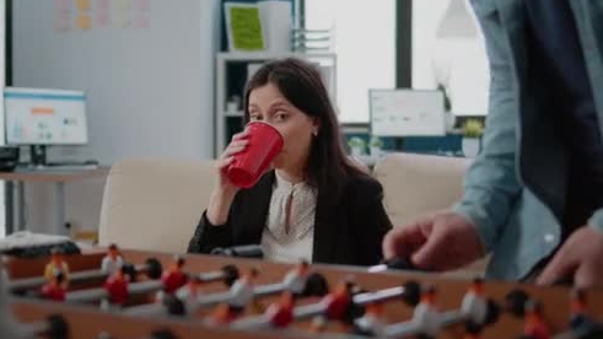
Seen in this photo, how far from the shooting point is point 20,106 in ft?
15.0

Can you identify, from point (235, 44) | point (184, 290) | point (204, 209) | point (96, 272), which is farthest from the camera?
point (235, 44)

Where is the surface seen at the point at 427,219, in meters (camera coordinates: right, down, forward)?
(0.18, 0.07, 1.32)

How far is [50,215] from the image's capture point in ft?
16.3

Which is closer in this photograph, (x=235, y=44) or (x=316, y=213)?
(x=316, y=213)

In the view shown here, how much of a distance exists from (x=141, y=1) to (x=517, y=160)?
4.15 metres

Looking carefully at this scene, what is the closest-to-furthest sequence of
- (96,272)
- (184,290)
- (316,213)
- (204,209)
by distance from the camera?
(184,290)
(96,272)
(316,213)
(204,209)

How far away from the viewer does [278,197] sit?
2.56 meters

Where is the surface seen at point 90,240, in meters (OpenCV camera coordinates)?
(-1.00, 0.33, 4.24)

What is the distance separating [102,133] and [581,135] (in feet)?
13.5

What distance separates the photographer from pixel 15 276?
1.35m

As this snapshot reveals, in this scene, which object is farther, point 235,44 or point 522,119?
point 235,44

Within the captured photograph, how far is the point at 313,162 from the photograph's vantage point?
260 centimetres

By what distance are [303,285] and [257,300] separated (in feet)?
0.22

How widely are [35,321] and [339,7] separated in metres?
5.57

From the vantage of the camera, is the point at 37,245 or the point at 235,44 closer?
the point at 37,245

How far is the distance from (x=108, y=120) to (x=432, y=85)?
2.32 m

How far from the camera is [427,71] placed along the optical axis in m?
6.31

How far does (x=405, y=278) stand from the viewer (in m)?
1.20

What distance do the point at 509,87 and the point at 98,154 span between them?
4.02 meters

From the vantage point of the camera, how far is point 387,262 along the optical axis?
4.35 feet

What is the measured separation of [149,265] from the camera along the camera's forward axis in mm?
1403

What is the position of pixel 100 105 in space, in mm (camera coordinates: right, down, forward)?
(-1148, -368, 5145)
